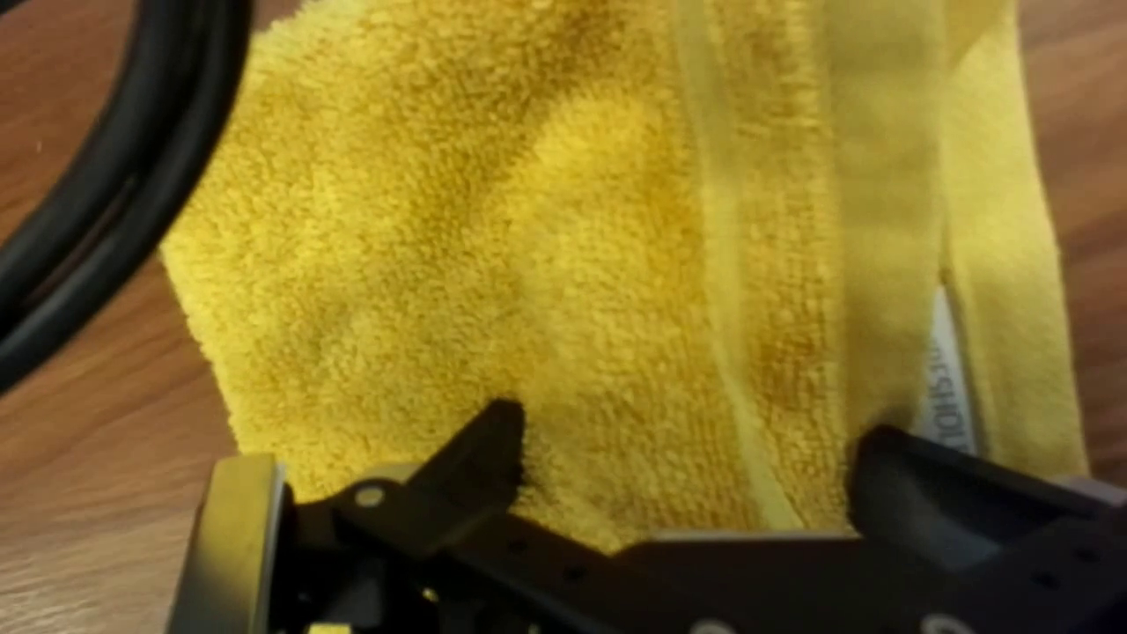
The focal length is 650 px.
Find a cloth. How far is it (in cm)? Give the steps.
Pixel: (423, 221)
Edge pixels: (169, 276), (1060, 276)
Size in pixels = 1060 - 169 = 891 px
Physical size ≈ 19.7 cm
Distance = focal length * physical size / size in pixels = 650 * 19.7 / 891 = 14.4 cm
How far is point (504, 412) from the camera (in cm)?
13.9
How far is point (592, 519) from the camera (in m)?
0.15
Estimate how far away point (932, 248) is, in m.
0.12
